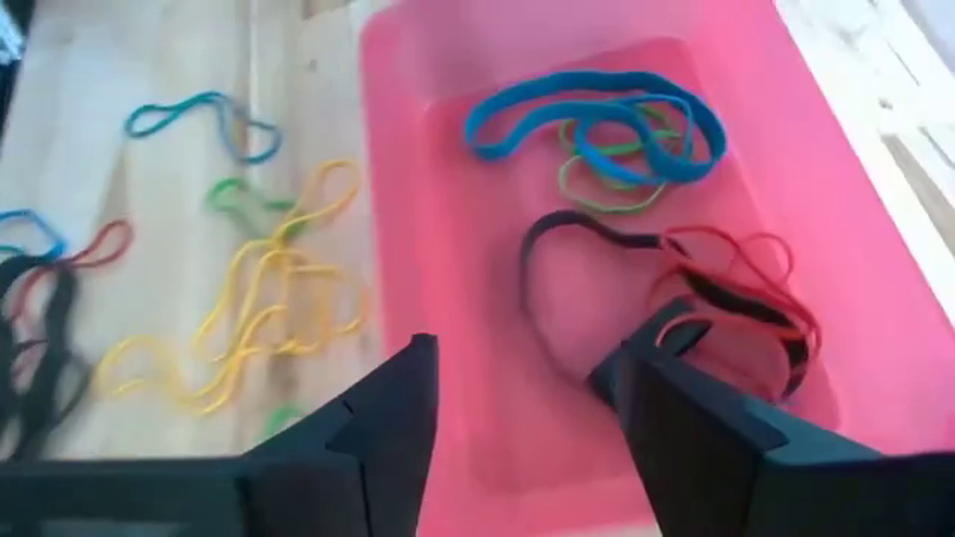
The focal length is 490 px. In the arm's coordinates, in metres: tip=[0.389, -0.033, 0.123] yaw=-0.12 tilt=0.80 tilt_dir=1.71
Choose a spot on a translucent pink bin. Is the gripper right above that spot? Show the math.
Translucent pink bin: pixel (531, 467)
Spot straight below the gripper: (580, 416)
Gap right in the image ≈ -0.024 m
Gap up in the image ≈ -0.022 m
Image right, in the arm's axes = (cos(yaw), sin(yaw)) = (cos(-0.12), sin(-0.12)) = (0.993, -0.120)
Image up, in the arm's axes = (-sin(yaw), cos(yaw)) = (0.120, 0.993)
Move = gap right × image right + gap up × image up = -0.024 × (0.993, -0.120) + (-0.022) × (0.120, 0.993) = (-0.026, -0.019) m
New position = tip + move = (0.389, -0.033) + (-0.026, -0.019) = (0.363, -0.052) m
Distance to move = √((-0.026)² + (-0.019)²) = 0.032 m
Lined up (within 0.02 m)? 0.032 ≥ 0.02, so no
